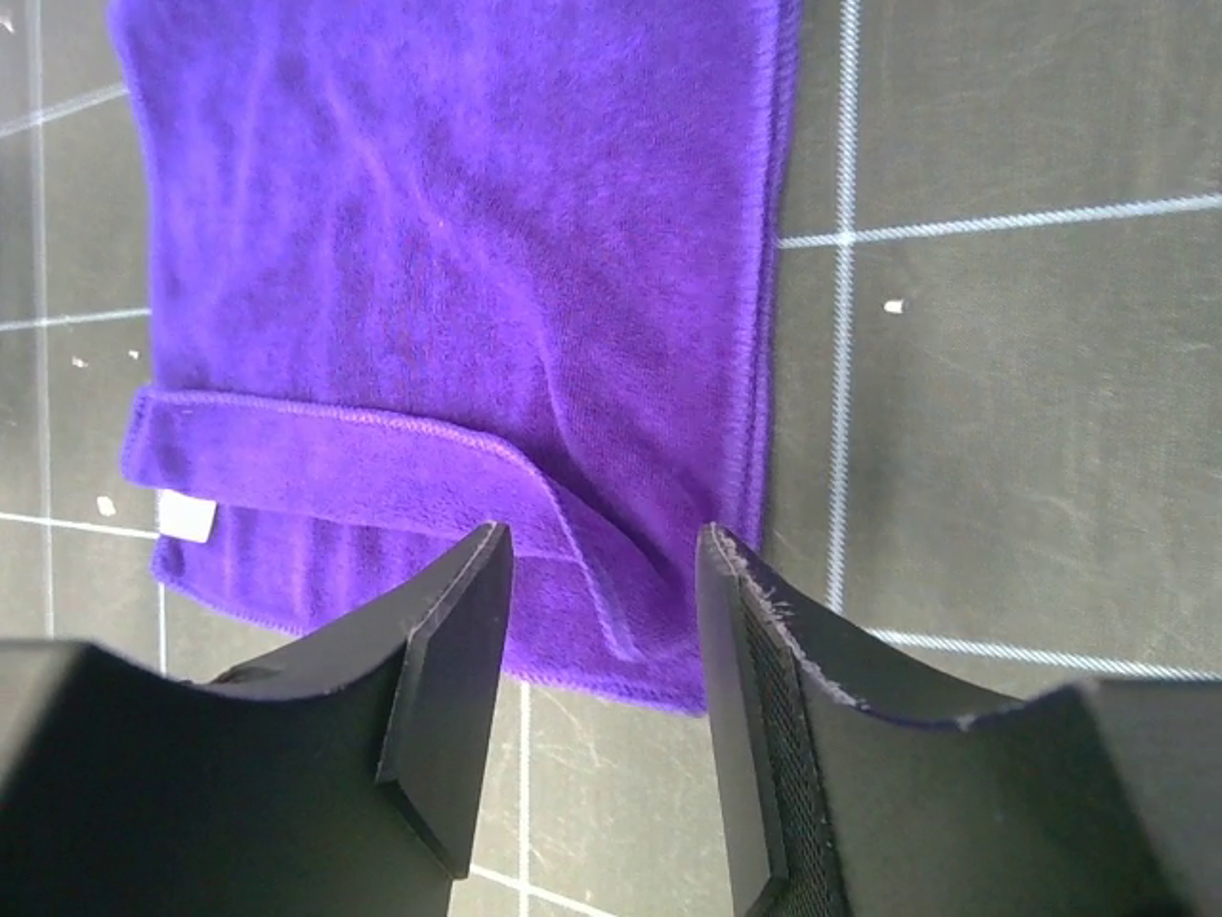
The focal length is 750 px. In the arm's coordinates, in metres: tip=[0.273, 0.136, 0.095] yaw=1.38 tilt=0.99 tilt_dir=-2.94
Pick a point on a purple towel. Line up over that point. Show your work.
Purple towel: pixel (464, 258)
Where the gripper would land: (741, 521)
Offset right in the picture ≈ -0.098 m
Offset up in the picture ≈ 0.088 m
Picture right, in the arm's axes = (cos(yaw), sin(yaw)) = (cos(1.38), sin(1.38)) = (0.190, 0.982)
Picture up, in the arm's axes = (-sin(yaw), cos(yaw)) = (-0.982, 0.190)
Move = offset right · picture right + offset up · picture up = -0.098 · (0.190, 0.982) + 0.088 · (-0.982, 0.190) = (-0.105, -0.080) m
New position = tip + move = (0.273, 0.136) + (-0.105, -0.080) = (0.168, 0.056) m
Distance to move = √((-0.105)² + (-0.080)²) = 0.132 m
Lined up to begin with (within 0.02 m)? 0.132 ≥ 0.02, so no
